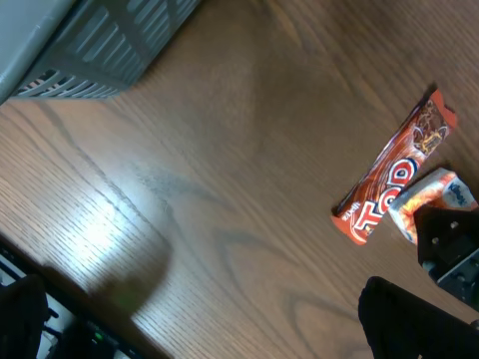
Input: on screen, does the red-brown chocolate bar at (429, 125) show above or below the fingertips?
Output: Above
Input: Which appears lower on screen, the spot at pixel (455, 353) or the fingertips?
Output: The spot at pixel (455, 353)
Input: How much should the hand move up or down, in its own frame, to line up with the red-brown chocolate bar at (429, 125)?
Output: Down 24mm
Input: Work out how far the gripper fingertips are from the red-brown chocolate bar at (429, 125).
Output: Approximately 351mm
